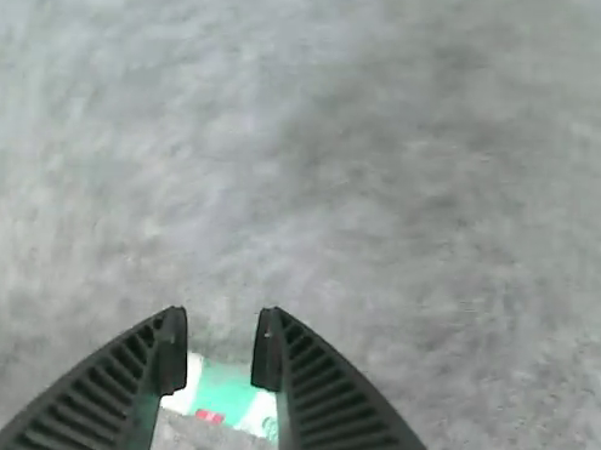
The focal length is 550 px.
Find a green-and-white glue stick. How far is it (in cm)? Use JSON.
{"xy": [219, 394], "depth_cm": 19.3}
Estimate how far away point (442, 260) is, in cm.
19.1
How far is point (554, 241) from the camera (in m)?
0.190
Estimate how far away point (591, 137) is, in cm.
18.8
